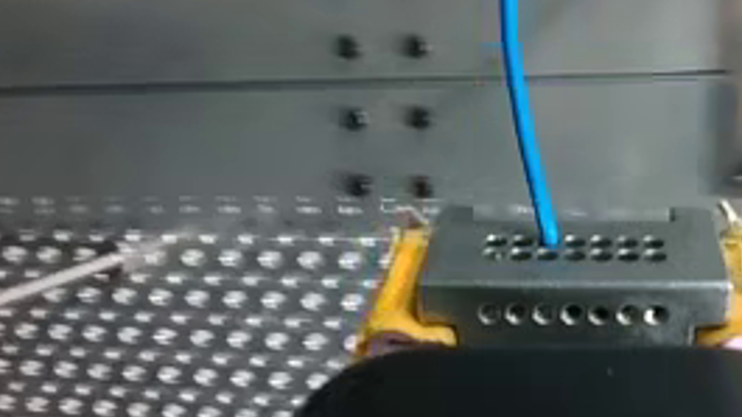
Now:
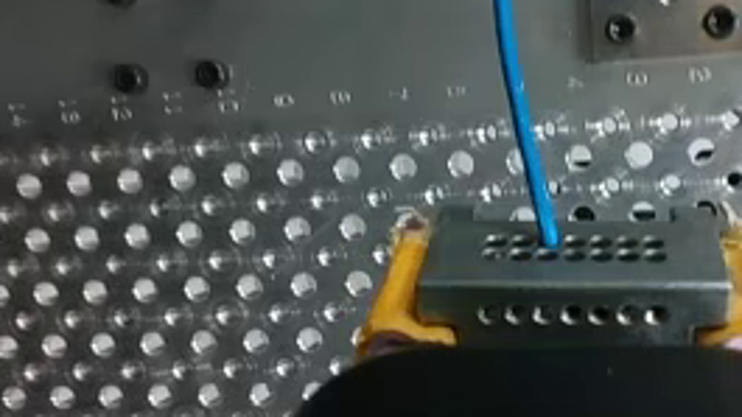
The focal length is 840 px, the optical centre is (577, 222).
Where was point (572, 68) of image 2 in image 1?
[706, 201]
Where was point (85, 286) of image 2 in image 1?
[310, 337]
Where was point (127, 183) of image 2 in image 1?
[349, 261]
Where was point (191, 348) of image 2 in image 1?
hidden
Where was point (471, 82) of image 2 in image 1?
[625, 206]
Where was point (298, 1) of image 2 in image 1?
[493, 135]
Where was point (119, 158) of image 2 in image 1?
[345, 242]
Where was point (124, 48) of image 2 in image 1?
[354, 161]
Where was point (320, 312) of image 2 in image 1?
hidden
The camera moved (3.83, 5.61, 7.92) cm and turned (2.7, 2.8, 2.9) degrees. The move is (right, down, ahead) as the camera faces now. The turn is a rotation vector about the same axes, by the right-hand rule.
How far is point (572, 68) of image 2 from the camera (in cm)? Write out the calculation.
In image 1: (706, 201)
Lens distortion: small
With the camera's turn undone = (706, 201) rotated by (-2.7, -2.8, -2.9) degrees = (664, 235)
Disparity in y = 235 − 68 = 167 px
Pixels from centre = 235 − 222 = 13 px
Depth = (focal length × move down − pixels from centre × move ahead) / disparity = (840 × 5.61 − 13 × 7.92) / 167 = (4712.4 − 102.96) / 167 = 4609.44 / 167 = 27.6 cm
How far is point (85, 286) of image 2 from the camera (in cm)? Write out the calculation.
In image 1: (310, 337)
Lens distortion: small
With the camera's turn undone = (310, 337) rotated by (-2.7, -2.8, -2.9) degrees = (269, 395)
Disparity in x = 269 − 85 = 184 px
Pixels from centre = 269 − 577 = -308 px
Depth = (focal length × move right − pixels from centre × move ahead) / disparity = (840 × 3.83 − (-308) × 7.92) / 184 = (3217.2 − (-2439.36)) / 184 = 5656.56 / 184 = 30.7 cm
